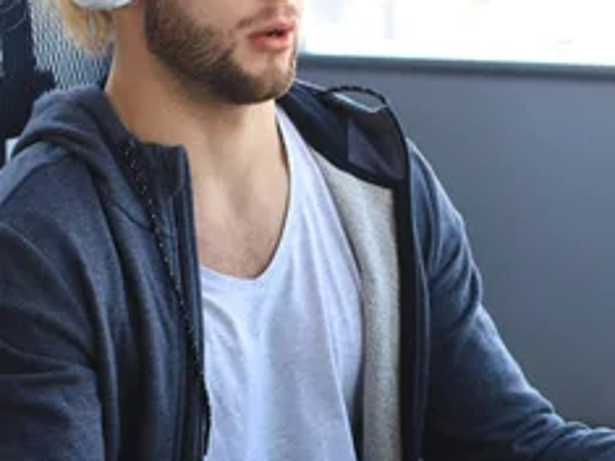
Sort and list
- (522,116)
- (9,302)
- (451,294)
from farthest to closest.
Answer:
(522,116), (451,294), (9,302)

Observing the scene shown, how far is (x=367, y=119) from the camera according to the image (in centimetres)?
190

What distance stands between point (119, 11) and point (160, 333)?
301 mm

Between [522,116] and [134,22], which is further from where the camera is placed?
[522,116]

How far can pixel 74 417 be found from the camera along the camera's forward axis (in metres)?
1.56

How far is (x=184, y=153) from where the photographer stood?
5.66ft

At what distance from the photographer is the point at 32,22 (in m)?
2.18

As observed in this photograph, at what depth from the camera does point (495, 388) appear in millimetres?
1879

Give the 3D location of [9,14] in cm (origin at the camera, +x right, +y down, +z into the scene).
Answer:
(-31, -22, 217)

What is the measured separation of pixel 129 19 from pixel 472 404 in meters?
0.46

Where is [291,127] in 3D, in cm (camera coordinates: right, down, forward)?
(-1, -9, 190)

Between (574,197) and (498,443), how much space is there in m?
1.33

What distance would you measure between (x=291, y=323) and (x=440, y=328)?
0.57 ft

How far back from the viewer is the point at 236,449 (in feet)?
5.68

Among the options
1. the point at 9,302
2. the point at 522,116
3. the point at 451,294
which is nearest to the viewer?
the point at 9,302

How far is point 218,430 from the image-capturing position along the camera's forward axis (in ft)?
5.66

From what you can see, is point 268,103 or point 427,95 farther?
point 427,95

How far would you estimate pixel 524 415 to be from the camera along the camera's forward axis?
6.12 ft

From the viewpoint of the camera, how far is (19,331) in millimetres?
1596

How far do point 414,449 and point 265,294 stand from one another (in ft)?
0.61

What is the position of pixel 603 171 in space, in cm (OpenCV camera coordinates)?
(44, -9, 310)

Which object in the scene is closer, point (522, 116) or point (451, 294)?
point (451, 294)

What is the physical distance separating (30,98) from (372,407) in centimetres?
59
